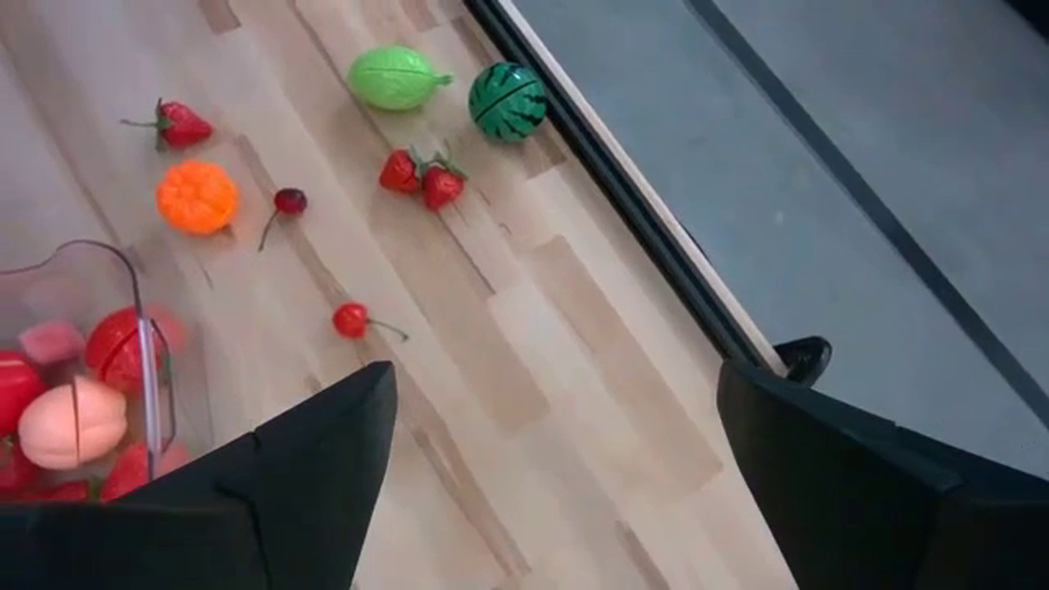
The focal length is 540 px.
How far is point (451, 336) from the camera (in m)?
0.41
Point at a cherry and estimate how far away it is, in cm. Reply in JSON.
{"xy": [289, 199], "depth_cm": 40.0}
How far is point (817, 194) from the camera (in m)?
1.60
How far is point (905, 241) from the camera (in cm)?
160.2
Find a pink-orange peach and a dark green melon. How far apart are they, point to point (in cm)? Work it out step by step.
Pink-orange peach: pixel (56, 420), depth ~ 31.1 cm
Dark green melon: pixel (508, 95), depth ~ 40.8 cm
Offset in the image plane ~ 34.7 cm
Depth offset = 40.8 - 31.1 = 9.7 cm
Total distance = sqrt(offset in the image plane**2 + depth offset**2) = sqrt(34.7**2 + 9.7**2) = 36.0 cm
